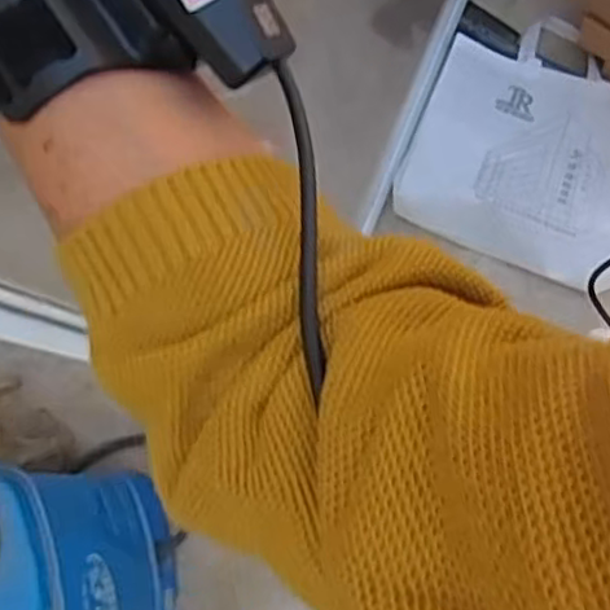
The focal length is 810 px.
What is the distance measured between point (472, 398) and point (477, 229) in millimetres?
1029

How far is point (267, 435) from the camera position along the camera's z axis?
0.223 m

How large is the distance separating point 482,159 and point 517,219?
0.361 ft

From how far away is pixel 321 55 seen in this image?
4.181ft

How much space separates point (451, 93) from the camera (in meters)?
1.235

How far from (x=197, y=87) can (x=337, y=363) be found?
0.111 metres

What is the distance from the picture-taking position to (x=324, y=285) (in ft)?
0.791

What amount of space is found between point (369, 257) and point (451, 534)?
97 millimetres

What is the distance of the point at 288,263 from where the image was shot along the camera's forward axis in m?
0.244

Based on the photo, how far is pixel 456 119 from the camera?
1.225 m

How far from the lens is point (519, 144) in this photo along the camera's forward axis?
120.8 centimetres

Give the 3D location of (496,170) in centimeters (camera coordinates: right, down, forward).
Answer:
(29.6, -20.8, 119.6)

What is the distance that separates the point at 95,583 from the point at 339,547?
0.846 meters

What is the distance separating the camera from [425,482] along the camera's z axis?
0.180 metres

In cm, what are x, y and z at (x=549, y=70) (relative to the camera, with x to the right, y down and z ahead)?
(39.9, -38.1, 123.3)

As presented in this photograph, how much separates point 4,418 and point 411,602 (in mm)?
1191

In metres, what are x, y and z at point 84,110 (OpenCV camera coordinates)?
(-0.063, -0.058, 0.241)

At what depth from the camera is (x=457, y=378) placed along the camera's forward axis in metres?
0.183
